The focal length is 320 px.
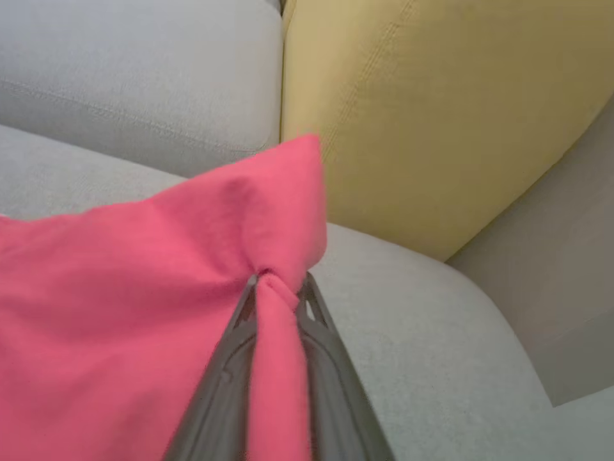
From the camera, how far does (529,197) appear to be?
1.529 feet

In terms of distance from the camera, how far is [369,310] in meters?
0.279

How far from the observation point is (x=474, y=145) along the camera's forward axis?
1.294 feet

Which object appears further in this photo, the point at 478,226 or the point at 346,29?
the point at 478,226

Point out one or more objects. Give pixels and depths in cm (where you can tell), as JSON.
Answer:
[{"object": "folded garment", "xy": [110, 275]}, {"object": "yellow backrest", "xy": [442, 102], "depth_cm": 36.2}]

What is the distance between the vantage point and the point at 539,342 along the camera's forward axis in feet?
1.304

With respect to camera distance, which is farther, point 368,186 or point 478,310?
point 368,186

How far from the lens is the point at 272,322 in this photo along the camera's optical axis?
76 mm

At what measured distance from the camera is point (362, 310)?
27.4 cm

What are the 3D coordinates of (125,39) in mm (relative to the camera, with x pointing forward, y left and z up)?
(497, 291, 308)

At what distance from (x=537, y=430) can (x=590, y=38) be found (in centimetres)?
37.6

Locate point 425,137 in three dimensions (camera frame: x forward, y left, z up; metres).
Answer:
(0.388, -0.136, 0.106)

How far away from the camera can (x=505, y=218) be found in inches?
19.41

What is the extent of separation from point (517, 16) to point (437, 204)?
214mm

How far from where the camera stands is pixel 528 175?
0.431m

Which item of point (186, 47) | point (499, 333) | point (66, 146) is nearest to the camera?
point (66, 146)

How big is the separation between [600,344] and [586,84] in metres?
0.291

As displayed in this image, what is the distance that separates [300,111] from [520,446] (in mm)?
487
